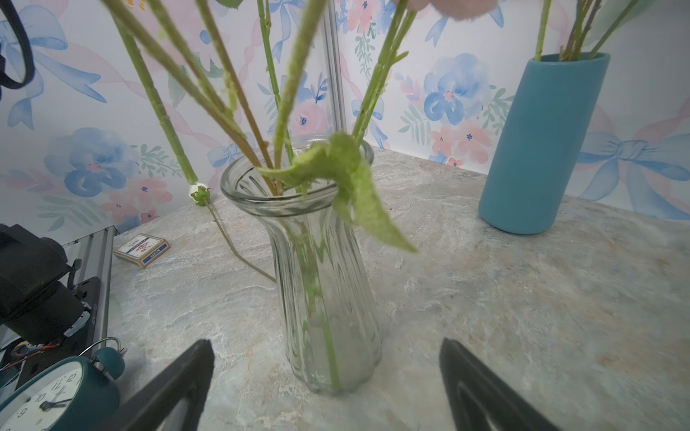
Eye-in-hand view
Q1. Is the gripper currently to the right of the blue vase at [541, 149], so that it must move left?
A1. Nope.

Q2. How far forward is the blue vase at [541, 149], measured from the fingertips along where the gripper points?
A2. 24 cm.

